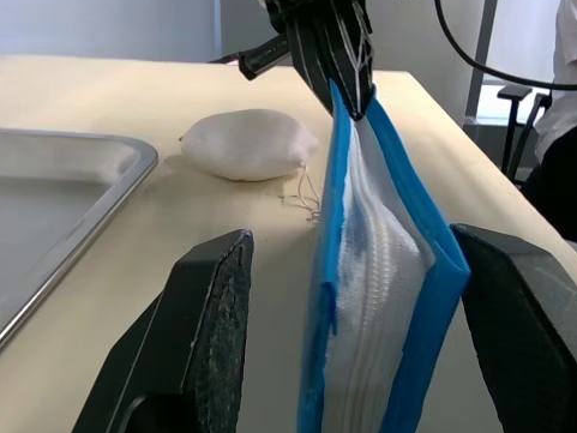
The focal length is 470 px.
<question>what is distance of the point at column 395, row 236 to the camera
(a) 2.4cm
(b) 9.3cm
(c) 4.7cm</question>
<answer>b</answer>
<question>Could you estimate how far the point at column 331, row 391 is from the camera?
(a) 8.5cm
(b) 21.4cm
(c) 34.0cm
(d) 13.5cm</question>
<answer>a</answer>
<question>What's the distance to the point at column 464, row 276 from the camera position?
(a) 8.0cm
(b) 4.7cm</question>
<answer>a</answer>
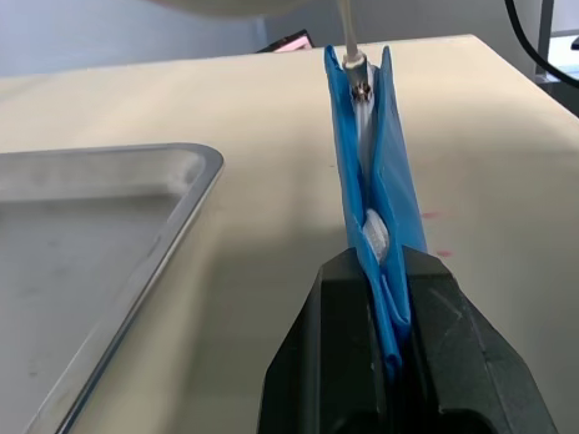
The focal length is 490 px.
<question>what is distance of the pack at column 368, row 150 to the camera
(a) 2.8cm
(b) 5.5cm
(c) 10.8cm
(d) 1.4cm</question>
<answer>c</answer>
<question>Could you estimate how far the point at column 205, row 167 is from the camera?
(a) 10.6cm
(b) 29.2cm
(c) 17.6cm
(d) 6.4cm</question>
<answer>b</answer>
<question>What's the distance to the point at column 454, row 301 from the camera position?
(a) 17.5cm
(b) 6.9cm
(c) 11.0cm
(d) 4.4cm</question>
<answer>b</answer>
